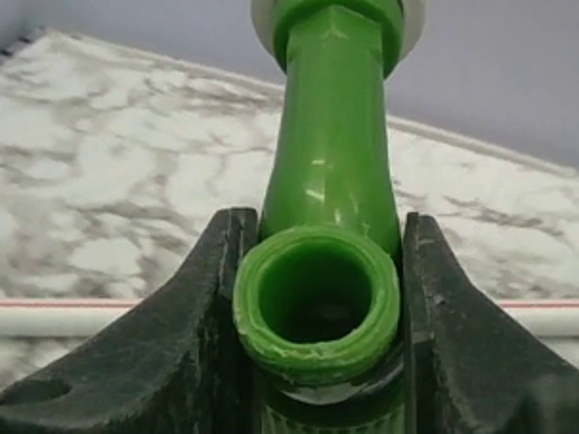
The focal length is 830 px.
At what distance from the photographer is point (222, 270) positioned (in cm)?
11.8

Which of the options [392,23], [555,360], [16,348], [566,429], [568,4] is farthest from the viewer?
[568,4]

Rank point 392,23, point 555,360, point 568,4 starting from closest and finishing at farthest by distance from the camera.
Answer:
point 555,360 < point 392,23 < point 568,4

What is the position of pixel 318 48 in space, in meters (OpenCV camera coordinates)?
(0.005, -0.031, 0.150)

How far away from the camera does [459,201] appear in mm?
689

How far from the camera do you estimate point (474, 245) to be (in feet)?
2.134

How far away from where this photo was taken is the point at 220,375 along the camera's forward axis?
0.306 ft

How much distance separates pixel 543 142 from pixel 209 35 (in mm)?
345

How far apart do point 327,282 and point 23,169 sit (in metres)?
0.660

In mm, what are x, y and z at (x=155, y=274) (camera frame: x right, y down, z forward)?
(-97, 41, 636)

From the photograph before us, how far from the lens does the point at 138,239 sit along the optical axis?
66.5 centimetres

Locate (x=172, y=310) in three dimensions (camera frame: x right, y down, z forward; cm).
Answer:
(-1.3, 1.1, 10.2)

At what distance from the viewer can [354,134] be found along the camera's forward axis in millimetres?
134

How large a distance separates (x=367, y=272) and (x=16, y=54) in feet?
2.731

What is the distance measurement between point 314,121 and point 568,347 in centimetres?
48.9

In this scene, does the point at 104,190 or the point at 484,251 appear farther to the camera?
the point at 104,190

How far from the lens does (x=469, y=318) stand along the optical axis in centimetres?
9.6

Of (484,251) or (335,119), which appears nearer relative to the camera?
(335,119)

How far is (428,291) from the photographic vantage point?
0.105 metres

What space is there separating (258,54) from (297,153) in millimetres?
704

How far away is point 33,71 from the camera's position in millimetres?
847

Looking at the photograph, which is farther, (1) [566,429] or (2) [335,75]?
(2) [335,75]

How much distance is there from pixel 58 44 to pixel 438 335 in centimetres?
85.7
